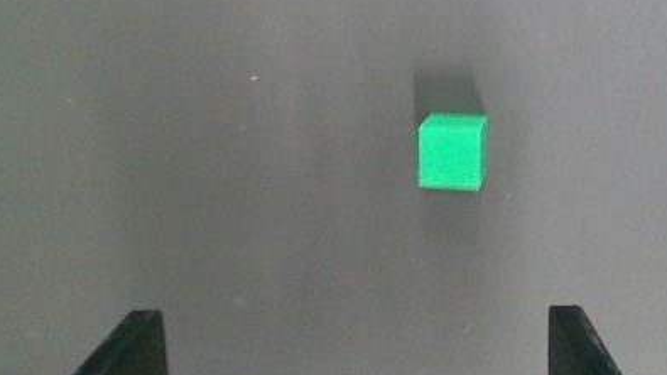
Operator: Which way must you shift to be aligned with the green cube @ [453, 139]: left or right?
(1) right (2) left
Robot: (1) right
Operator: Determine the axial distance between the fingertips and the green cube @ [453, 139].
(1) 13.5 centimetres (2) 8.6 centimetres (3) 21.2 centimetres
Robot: (3) 21.2 centimetres
